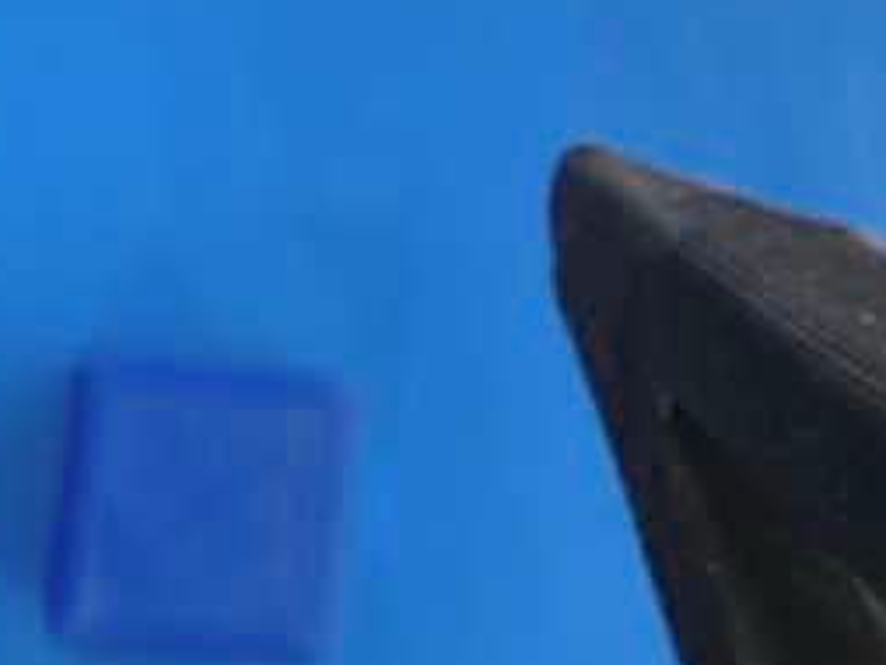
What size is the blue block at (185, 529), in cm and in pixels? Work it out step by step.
Physical span ≈ 4.3 cm
Edge pixels: (173, 663), (202, 357)
Span in the image = sqrt((202 - 173)^2 + (663 - 357)^2) = 307 px
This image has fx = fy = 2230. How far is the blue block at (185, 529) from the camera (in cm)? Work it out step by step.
Depth = focal length * physical span / span in the image = 2230 * 4.3 / 307 = 31.2 cm
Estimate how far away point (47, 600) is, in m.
0.323
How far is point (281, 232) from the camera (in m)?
0.347
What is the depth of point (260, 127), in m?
0.348
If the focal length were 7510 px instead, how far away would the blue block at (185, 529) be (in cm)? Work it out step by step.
Depth = focal length * physical span / span in the image = 7510 * 4.3 / 307 = 105.2 cm
